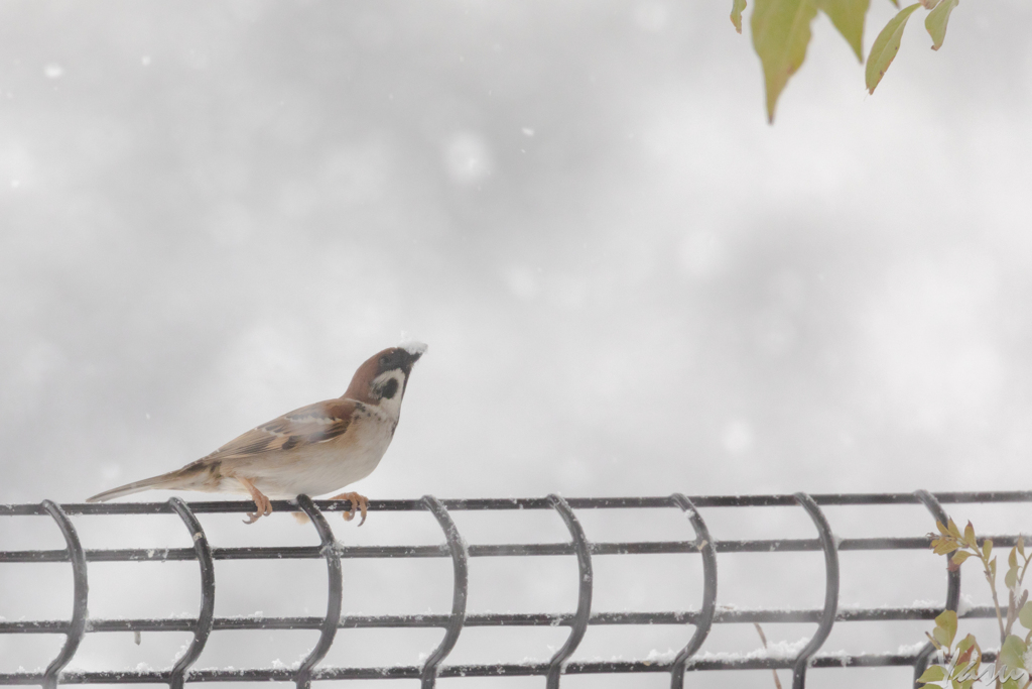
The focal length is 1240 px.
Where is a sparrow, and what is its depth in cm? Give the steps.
Position in the image: (303, 444)
Edges: (87, 500), (424, 351)
Apparent span = √((424 − 87)² + (500 − 351)²) = 368 px
True span ≈ 13.5 cm
Distance = focal length × true span / apparent span = 1240 × 13.5 / 368 = 45.5 cm
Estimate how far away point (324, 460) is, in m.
0.449
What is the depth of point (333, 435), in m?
0.455
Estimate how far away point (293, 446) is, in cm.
44.6
